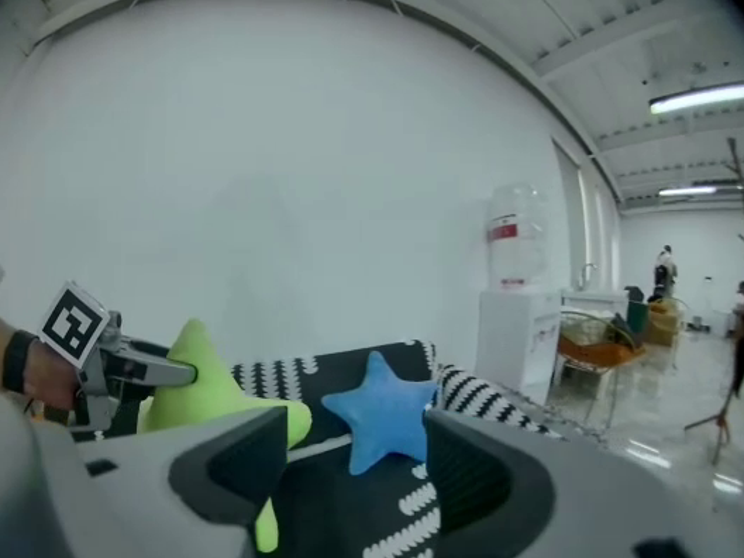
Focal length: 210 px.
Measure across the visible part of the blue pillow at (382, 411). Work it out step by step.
True size ≈ 30.9 cm
Endpoints: (370, 353), (391, 453)
Size in pixels = √((391 - 370)² + (453 - 353)²) = 102 px
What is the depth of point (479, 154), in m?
0.912
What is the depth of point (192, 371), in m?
0.218
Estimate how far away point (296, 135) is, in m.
0.616
